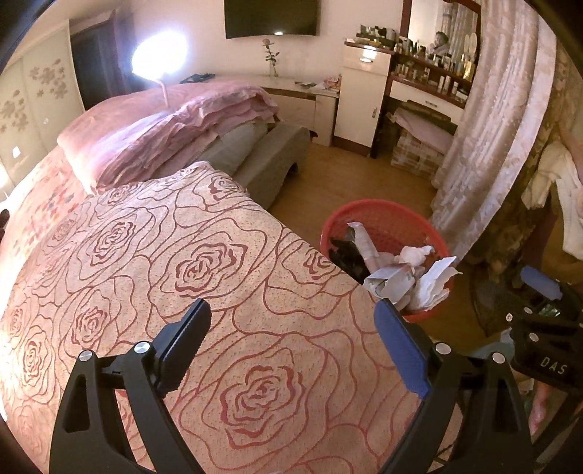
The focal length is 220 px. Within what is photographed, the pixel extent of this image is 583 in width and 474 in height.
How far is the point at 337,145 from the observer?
1505 millimetres

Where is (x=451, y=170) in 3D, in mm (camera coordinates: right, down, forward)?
(824, -372, 898)

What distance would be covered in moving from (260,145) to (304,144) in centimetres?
30.6

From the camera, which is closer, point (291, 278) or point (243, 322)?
point (243, 322)

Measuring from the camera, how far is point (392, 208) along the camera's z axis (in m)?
0.347

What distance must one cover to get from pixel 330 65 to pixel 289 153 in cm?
105.7

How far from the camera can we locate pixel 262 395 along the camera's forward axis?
5.62 inches

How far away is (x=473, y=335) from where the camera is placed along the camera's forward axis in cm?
68.5

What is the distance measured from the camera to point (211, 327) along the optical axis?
0.175 meters

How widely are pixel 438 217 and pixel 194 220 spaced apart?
3.234 feet

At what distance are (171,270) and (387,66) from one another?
1409mm

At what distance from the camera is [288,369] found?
15.8cm

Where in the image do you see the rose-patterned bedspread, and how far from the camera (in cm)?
(204,263), 21.5 cm

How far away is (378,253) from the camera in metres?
0.329

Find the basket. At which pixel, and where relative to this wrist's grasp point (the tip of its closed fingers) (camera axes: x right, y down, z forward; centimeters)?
(383,208), offset (15.4, -9.2, 22.0)

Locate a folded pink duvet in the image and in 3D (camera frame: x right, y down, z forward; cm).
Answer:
(164,124), at (-39.1, -36.5, 54.4)

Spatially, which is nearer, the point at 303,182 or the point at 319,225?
the point at 319,225

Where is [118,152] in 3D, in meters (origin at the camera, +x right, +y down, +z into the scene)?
(-0.483, -0.253, 0.452)

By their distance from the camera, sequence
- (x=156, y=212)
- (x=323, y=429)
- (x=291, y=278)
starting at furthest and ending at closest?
(x=156, y=212), (x=291, y=278), (x=323, y=429)

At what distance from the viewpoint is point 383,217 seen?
35.5 centimetres
